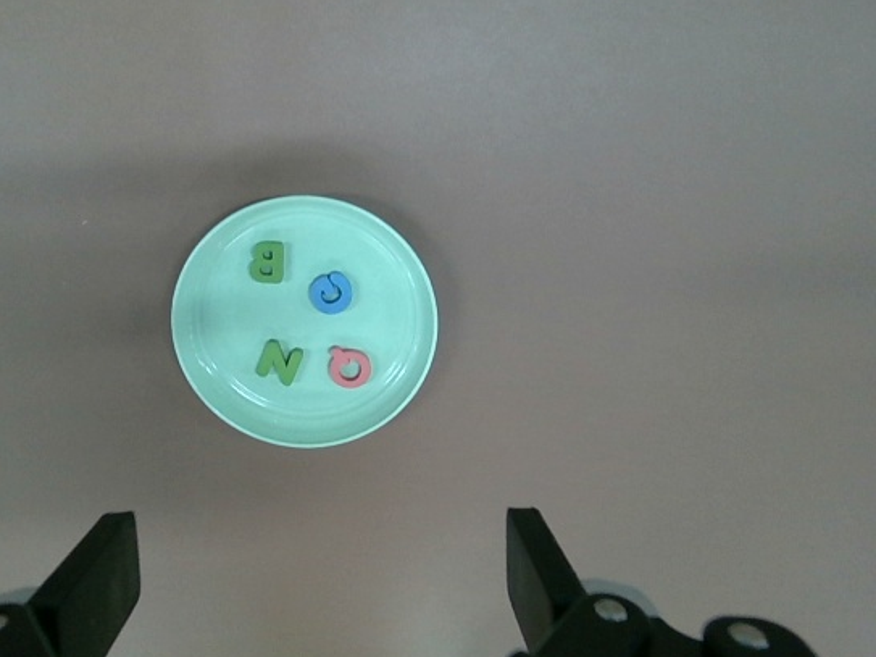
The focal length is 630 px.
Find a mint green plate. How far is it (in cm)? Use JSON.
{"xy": [242, 297], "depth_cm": 48.1}
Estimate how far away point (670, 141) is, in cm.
45.5
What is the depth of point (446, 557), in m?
0.554
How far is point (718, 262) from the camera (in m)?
0.480
